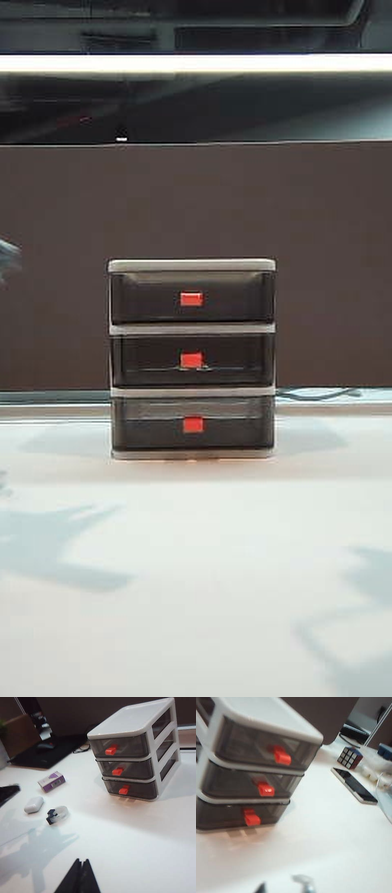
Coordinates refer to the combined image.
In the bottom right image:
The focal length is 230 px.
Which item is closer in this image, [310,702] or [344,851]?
[344,851]

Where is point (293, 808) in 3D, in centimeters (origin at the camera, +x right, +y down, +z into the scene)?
(0.0, 2.6, 42.1)

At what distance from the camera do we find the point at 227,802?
0.271 metres

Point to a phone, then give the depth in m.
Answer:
[354, 784], 0.648 m

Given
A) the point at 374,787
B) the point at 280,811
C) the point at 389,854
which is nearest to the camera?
the point at 280,811

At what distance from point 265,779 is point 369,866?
233 mm

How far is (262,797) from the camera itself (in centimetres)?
29.8

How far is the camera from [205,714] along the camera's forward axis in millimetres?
270

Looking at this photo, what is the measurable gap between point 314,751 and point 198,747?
14.3 cm

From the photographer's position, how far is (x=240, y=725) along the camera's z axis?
0.729ft

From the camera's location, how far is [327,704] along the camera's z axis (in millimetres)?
670

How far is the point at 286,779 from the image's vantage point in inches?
12.02

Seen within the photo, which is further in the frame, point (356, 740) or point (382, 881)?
point (356, 740)

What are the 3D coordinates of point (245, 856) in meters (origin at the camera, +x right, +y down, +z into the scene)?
(-0.060, 0.076, 0.282)

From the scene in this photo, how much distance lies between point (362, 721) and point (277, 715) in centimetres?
114.5

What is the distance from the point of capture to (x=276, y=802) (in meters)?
0.322

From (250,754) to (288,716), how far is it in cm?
9.2

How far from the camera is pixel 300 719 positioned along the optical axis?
0.317 meters
